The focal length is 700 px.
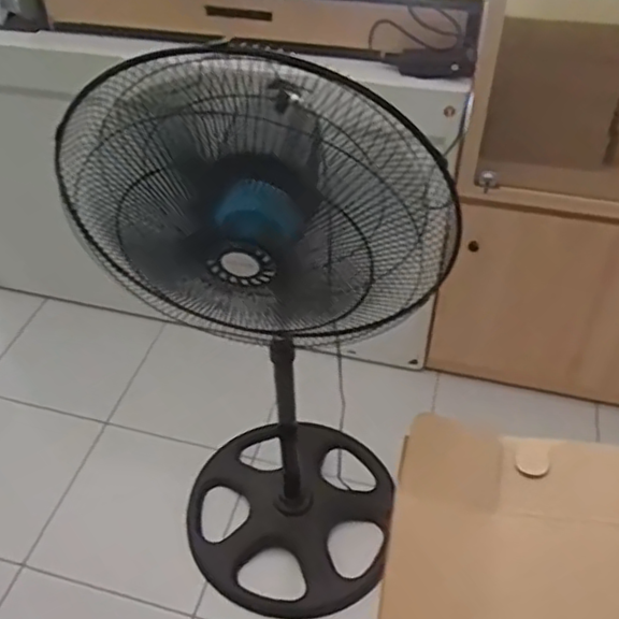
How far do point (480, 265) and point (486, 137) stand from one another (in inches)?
11.70

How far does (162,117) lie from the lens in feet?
2.628

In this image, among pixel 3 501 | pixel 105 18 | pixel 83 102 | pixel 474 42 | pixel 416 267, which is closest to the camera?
pixel 83 102

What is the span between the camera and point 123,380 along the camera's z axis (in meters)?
1.935

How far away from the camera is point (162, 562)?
184.6 centimetres

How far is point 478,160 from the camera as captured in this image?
150.6 cm

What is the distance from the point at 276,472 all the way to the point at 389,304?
0.789 metres

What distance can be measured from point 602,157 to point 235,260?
3.472ft

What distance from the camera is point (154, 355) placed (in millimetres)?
1994

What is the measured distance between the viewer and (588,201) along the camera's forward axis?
1457mm

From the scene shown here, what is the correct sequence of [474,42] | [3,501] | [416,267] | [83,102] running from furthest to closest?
[3,501]
[474,42]
[416,267]
[83,102]

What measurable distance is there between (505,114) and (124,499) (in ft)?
4.381

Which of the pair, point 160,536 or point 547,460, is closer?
point 547,460

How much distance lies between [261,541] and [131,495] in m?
0.469

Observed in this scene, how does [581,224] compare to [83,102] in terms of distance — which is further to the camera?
[581,224]

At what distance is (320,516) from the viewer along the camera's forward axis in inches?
63.69

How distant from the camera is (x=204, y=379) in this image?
6.317 ft

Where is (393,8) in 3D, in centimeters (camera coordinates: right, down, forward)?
(17.1, -61.2, 142.3)

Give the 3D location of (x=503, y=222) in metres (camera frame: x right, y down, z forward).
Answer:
(0.417, -0.187, 1.529)

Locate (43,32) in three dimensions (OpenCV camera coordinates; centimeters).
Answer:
(-62.6, -65.2, 161.1)

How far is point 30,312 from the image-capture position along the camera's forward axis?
83.92 inches

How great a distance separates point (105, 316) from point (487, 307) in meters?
1.124
